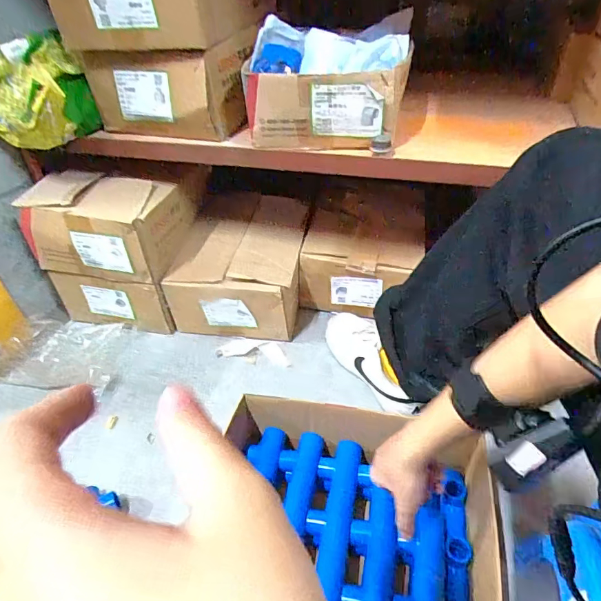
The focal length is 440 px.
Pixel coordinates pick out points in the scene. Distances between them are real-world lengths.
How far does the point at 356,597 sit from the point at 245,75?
1.981 feet

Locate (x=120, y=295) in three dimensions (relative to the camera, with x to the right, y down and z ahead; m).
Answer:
(-0.314, -0.009, 0.763)

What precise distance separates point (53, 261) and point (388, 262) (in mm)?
561

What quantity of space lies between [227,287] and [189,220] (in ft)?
0.563

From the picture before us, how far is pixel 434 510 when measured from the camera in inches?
19.73

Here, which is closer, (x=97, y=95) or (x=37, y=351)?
(x=97, y=95)

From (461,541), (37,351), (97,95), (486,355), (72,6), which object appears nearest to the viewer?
(486,355)

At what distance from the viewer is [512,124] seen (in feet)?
2.274

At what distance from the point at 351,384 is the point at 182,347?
308 mm

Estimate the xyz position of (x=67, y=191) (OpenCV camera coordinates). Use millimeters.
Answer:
(-364, -171, 682)

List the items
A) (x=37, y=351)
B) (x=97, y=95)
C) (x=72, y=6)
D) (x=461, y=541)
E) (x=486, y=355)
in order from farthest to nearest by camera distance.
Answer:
(x=37, y=351)
(x=97, y=95)
(x=72, y=6)
(x=461, y=541)
(x=486, y=355)

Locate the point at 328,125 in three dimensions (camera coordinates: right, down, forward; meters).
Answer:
(0.037, -0.230, 0.571)

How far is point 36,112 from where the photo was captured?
22.51 inches

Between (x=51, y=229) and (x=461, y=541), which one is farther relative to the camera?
(x=51, y=229)

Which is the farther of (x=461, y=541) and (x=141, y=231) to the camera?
(x=141, y=231)

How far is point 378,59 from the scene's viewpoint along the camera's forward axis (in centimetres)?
56.8

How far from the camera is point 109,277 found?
723 millimetres

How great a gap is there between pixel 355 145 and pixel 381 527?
478mm

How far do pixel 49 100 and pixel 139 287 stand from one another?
297 millimetres

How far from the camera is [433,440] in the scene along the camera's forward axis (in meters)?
0.369

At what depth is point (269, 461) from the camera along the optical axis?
1.879 feet

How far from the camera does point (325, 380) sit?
726mm

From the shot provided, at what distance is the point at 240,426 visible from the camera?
57.5cm
